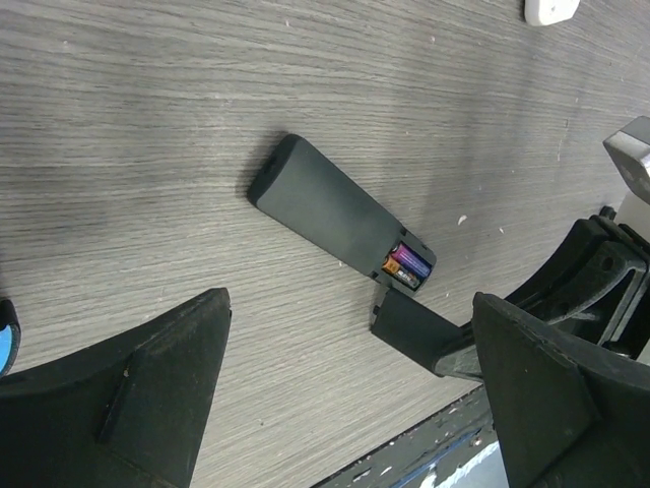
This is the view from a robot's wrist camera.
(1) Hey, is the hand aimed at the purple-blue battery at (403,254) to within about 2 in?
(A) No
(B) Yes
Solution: A
